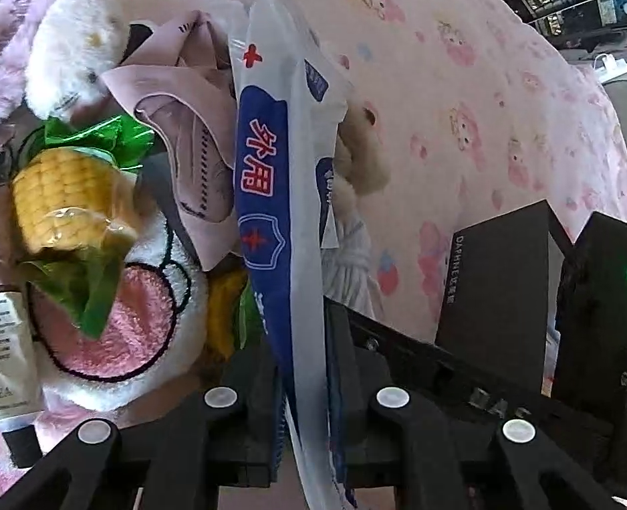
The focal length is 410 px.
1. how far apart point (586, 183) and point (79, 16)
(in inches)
34.2 inches
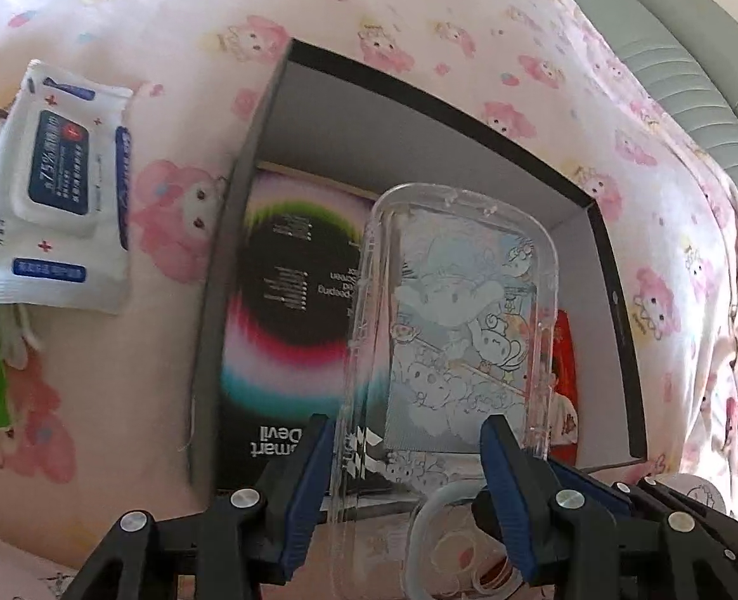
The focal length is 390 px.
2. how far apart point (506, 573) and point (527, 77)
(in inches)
23.8 inches
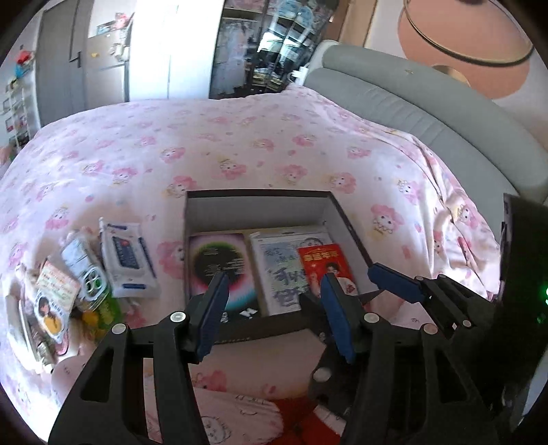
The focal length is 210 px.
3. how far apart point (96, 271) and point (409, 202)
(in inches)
26.5 inches
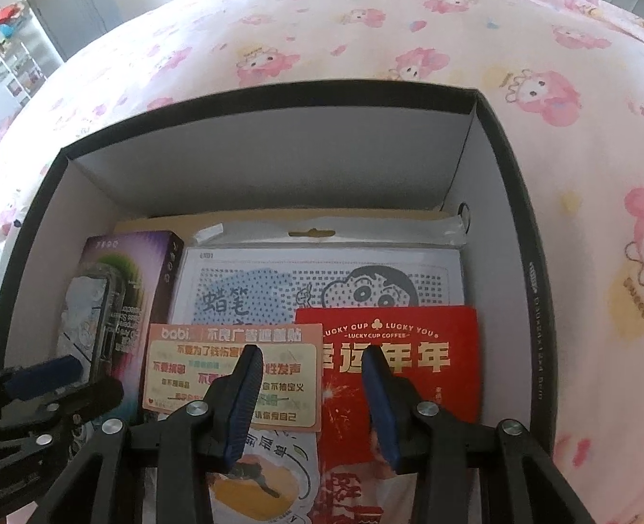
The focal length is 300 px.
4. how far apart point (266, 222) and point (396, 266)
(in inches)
3.5 inches
